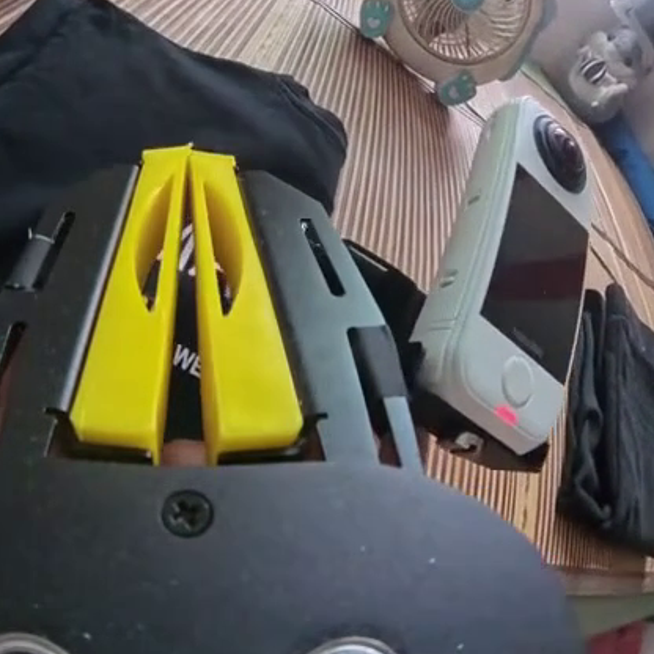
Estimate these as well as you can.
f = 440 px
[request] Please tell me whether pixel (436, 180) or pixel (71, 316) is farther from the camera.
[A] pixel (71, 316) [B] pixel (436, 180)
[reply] [B]
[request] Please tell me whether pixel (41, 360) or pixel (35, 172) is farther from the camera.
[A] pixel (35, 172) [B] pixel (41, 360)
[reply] [A]
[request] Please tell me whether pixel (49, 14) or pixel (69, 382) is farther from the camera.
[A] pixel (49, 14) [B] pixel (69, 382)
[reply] [A]
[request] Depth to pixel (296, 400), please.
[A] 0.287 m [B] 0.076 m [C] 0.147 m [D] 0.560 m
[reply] [B]
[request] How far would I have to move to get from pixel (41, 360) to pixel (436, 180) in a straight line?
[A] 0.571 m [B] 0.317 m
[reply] [A]
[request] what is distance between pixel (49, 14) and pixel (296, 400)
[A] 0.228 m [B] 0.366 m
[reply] [B]
